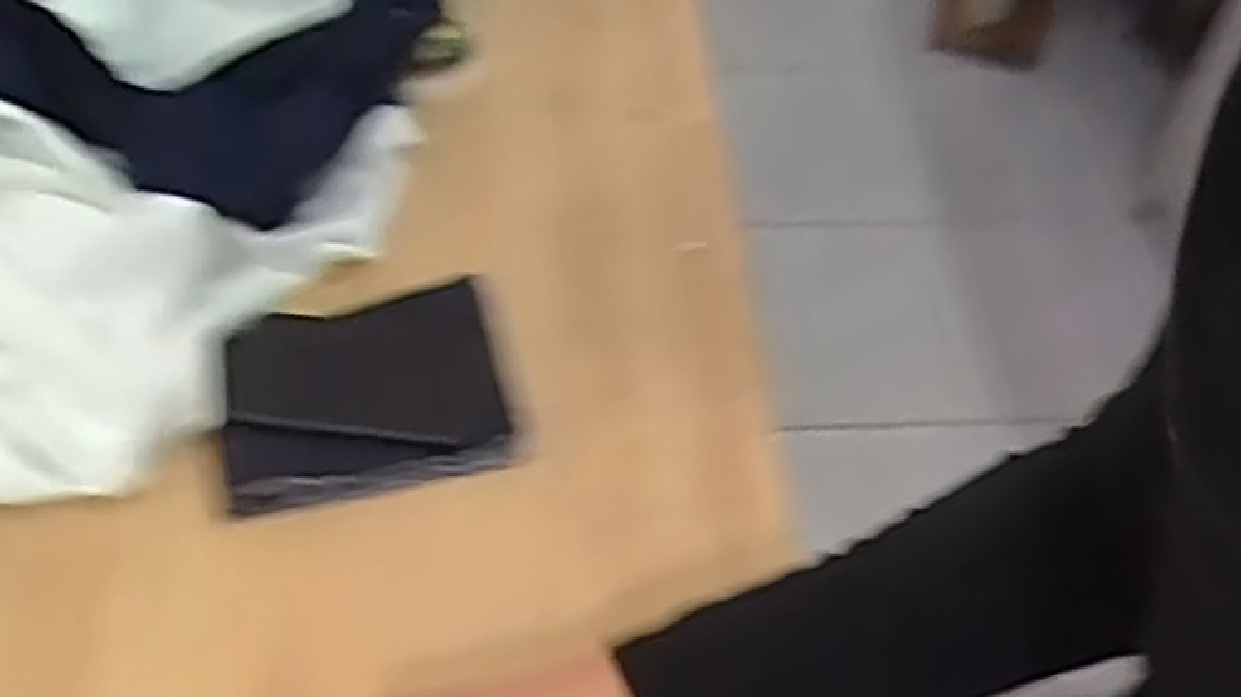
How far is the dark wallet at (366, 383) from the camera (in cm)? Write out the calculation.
Edges: (220, 437), (501, 382)
Physical size ~ 16.5 cm
Size in pixels = sqrt((501 - 220)**2 + (437 - 382)**2) = 286 px
Focal length ~ 1240 px
Distance = focal length * physical size / size in pixels = 1240 * 16.5 / 286 = 71.5 cm
